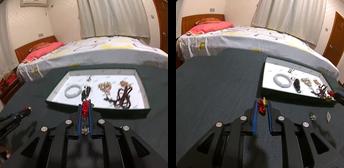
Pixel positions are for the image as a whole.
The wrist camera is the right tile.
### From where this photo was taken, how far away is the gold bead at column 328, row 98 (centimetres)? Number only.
14.7

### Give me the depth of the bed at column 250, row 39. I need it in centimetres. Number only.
51.4

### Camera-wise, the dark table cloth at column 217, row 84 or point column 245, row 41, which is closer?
dark table cloth at column 217, row 84

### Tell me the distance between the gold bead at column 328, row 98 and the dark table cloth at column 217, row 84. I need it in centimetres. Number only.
32.0

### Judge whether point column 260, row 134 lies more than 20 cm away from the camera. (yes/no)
No

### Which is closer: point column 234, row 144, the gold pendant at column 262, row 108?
point column 234, row 144

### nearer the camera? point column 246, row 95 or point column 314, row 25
point column 246, row 95

